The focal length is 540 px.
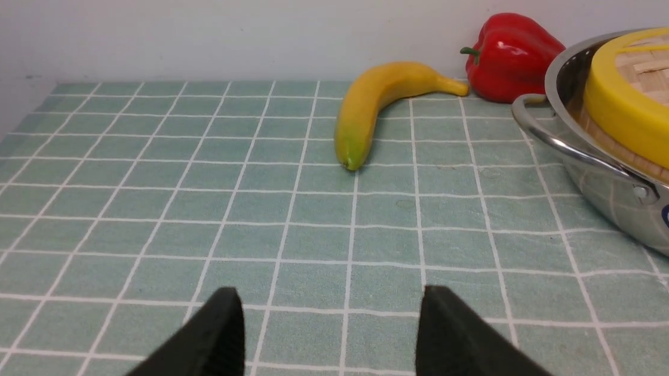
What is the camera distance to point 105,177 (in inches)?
17.61

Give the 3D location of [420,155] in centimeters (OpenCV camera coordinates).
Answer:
(7.4, -2.8, 46.9)

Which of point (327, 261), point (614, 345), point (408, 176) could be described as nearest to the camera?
point (614, 345)

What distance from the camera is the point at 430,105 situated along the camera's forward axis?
1.781 feet

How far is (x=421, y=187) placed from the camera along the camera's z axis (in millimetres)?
428

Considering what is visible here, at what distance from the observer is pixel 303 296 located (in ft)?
1.093

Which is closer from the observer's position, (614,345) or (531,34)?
(614,345)

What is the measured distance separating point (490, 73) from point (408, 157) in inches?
5.16

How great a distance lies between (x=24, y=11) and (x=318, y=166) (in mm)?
371

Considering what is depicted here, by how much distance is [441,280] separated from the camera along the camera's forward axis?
13.48 inches

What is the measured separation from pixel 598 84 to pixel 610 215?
3.42 inches

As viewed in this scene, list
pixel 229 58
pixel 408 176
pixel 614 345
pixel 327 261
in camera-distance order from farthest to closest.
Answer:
pixel 229 58, pixel 408 176, pixel 327 261, pixel 614 345

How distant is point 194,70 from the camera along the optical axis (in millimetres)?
600

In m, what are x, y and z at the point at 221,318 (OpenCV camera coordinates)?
(-0.020, 0.024, 0.097)

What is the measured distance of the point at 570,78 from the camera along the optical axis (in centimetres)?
42.9

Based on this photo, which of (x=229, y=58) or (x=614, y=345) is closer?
(x=614, y=345)

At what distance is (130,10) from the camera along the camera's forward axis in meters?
0.560

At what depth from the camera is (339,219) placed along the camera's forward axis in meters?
0.396

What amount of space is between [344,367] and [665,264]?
0.219 m

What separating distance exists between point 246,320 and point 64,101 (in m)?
0.385

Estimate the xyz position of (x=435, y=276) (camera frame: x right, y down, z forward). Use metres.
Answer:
(0.064, 0.056, 0.346)

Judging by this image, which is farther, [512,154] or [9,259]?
[512,154]

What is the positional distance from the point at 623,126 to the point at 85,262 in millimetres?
358
